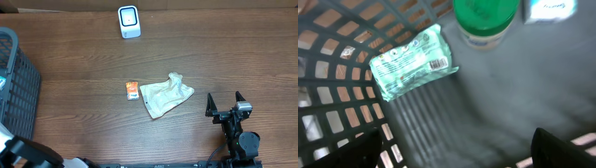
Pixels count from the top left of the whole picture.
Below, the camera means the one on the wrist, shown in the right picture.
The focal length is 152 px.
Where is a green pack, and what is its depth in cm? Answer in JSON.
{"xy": [412, 63], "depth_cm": 22.3}
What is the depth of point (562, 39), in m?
0.207
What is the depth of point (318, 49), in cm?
16.5
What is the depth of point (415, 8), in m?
0.187
